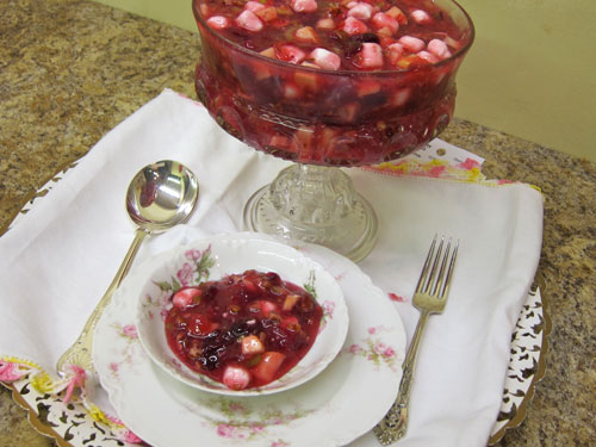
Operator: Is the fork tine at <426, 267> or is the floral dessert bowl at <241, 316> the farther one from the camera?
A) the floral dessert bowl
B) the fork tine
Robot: B
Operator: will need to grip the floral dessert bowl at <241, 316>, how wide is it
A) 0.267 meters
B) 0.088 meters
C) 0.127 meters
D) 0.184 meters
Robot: C
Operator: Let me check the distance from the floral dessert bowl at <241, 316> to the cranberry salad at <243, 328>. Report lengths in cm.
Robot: 1.4 centimeters
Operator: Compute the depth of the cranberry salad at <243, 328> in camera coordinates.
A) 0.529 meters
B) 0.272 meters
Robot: A
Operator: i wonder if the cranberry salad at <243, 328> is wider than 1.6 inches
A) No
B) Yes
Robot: B
